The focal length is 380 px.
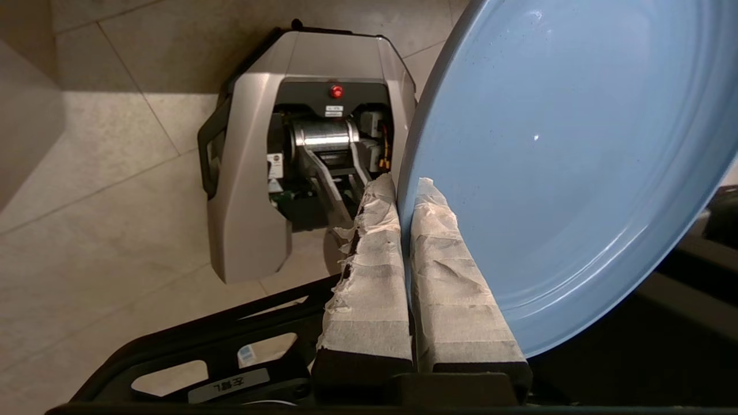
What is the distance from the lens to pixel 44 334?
994 mm

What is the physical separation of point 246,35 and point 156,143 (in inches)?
13.67

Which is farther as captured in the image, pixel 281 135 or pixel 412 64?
pixel 412 64

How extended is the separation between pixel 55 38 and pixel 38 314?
694 mm

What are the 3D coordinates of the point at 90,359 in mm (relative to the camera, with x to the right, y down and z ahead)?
(-811, 430, 1083)

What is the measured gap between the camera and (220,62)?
0.912m

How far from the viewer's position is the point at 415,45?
112.9 centimetres

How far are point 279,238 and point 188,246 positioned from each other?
0.334m

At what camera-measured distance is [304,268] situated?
128.0 centimetres

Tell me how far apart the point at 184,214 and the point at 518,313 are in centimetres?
102.5

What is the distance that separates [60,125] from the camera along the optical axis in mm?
775

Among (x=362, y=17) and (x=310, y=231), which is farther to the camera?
(x=310, y=231)

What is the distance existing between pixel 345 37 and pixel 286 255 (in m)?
0.527

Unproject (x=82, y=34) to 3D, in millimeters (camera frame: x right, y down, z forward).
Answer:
(-599, -372, 775)

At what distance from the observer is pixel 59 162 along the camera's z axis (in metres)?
0.850

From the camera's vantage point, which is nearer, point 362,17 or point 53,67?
point 53,67

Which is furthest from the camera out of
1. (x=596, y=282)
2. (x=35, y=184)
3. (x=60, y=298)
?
(x=60, y=298)

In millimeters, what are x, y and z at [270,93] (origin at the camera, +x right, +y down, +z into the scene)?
(-200, -244, 762)

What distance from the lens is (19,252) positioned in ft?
2.916

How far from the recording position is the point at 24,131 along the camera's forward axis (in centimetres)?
55.5

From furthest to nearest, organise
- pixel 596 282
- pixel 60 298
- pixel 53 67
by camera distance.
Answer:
pixel 60 298 → pixel 53 67 → pixel 596 282

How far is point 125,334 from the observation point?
3.595 ft

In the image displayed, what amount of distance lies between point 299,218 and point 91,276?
0.566 metres
